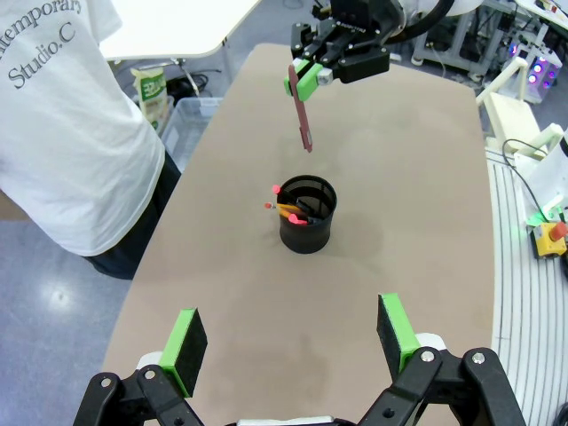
> Depth to pixel (289, 269), please.
I'd estimate 19.6 inches.
> Please compare pixel (511, 210) and pixel (477, 200) and say which is nearer to the camera.
Pixel (477, 200) sits closer.
> What's the distance from my viewpoint to pixel (30, 114)?
I'd say 14.1 inches.
> depth of pixel (457, 89)
Maybe 27.6 inches.
> Along the viewing direction, how far away is pixel (156, 232)?
Somewhere near 20.8 inches.
